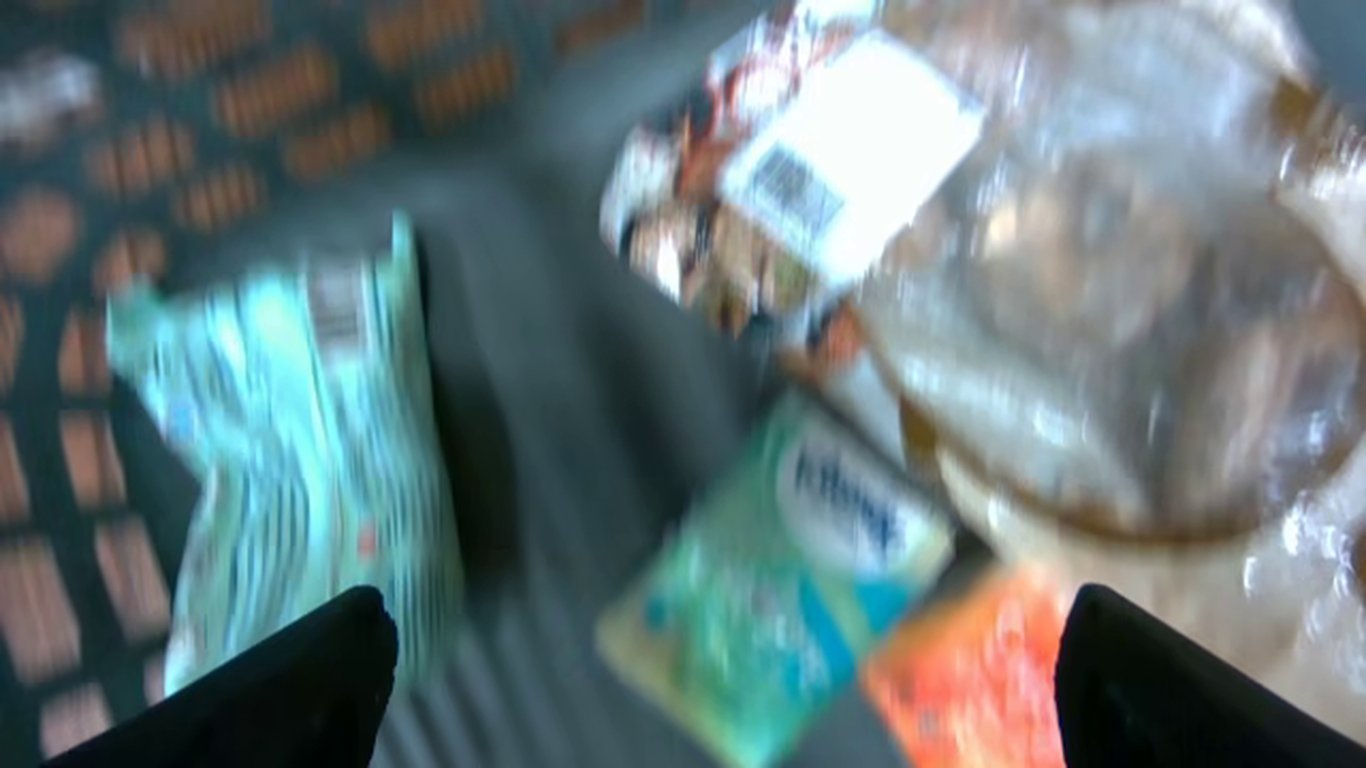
Looking at the picture, what's the actual width of the white barcode label at (833, 180)?
Answer: Approximately 5.4cm.
What distance separates the white barcode label at (833, 180) from the camera?
Answer: Around 16.0cm.
Roughly how far is the pale green packet at (807, 553) from the white barcode label at (833, 180) in the actual scene?
Answer: That's roughly 8.5cm.
Depth of the pale green packet at (807, 553) from the viewer?
Answer: Roughly 15.6cm from the viewpoint.
